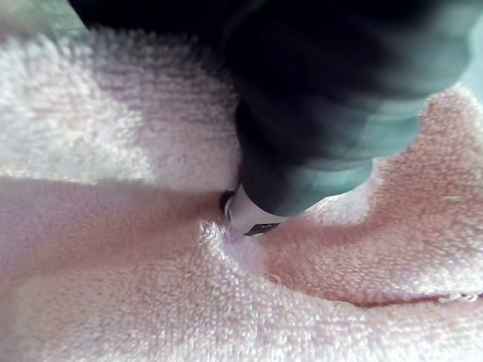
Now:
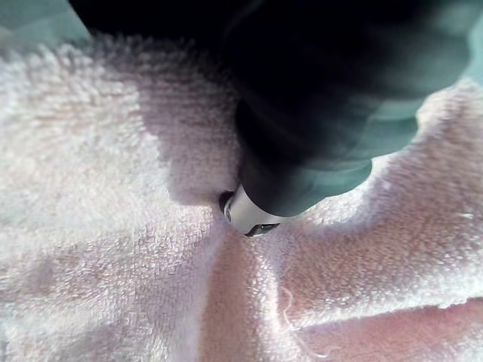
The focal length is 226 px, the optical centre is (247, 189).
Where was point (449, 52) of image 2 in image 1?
on the gripper
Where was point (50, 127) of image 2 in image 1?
moved
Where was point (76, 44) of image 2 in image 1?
moved
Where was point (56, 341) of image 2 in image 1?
out of view
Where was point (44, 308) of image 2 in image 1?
out of view
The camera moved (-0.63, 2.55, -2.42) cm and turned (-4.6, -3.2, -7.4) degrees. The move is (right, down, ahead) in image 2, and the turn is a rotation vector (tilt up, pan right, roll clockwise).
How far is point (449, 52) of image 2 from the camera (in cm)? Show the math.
Match in image 1: it moves with the camera, so can't triangulate
Depth ≈ 4.0 cm
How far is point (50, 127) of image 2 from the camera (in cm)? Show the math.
Match in image 1: it moved, so can't triangulate
Depth ≈ 8.2 cm
